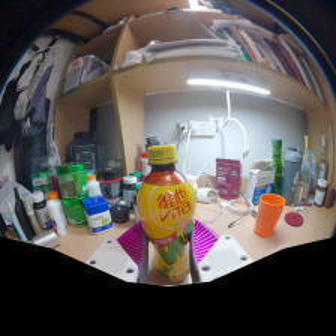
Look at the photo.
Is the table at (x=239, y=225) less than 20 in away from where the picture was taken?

yes

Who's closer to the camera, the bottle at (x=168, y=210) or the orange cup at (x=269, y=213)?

the bottle

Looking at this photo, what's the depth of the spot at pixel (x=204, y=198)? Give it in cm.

~45.7 cm

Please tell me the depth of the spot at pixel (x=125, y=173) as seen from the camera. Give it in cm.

~47.3 cm

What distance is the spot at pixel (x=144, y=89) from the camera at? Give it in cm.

~47.7 cm

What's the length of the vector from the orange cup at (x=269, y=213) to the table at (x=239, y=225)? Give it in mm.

~106 mm

